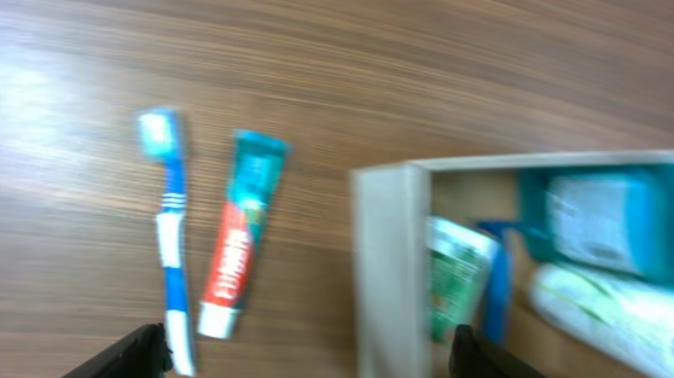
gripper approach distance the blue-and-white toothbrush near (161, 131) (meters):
0.201
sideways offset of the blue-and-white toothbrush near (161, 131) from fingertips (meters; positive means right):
-0.106
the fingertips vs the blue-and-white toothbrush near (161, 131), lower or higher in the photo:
lower
